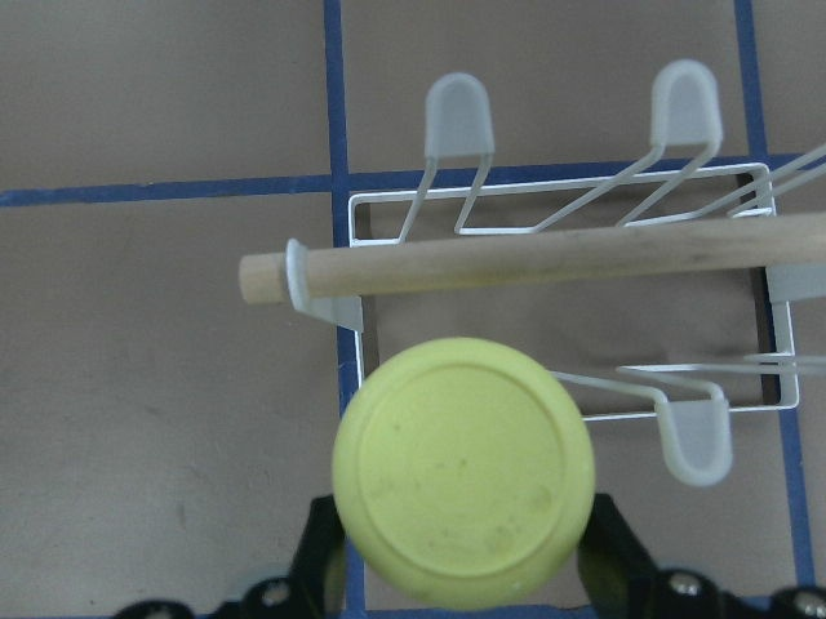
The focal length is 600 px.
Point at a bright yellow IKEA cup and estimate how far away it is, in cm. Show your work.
Location: (462, 457)
Edges: (368, 378), (558, 567)
Size in pixels = sqrt((558 - 368)^2 + (567 - 378)^2) = 268 px
True size: about 6.0 cm
Depth = focal length * true size / size in pixels = 600 * 6.0 / 268 = 13.4 cm
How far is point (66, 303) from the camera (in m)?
0.338
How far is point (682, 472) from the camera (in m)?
0.170
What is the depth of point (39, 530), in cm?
32.8
